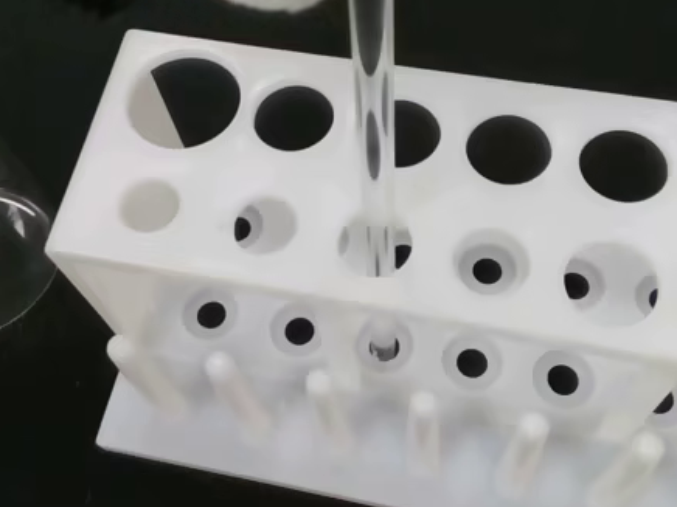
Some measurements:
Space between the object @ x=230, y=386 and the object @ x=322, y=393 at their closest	0.019 m
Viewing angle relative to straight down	24 deg
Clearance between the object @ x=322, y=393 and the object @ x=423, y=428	0.017 m
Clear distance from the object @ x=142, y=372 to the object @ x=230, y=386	0.018 m
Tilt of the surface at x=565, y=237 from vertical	89 deg
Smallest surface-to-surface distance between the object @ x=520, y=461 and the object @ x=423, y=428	0.017 m
